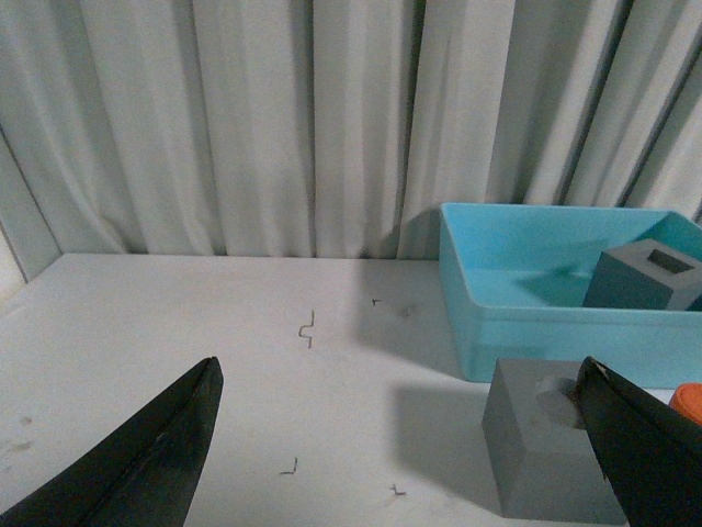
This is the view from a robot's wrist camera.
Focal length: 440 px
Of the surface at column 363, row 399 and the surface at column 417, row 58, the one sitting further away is the surface at column 417, row 58.
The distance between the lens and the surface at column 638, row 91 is 51.4 centimetres.
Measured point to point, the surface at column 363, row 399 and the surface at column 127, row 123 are 43.9 centimetres apart.
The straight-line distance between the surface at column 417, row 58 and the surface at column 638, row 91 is 26.6 centimetres.
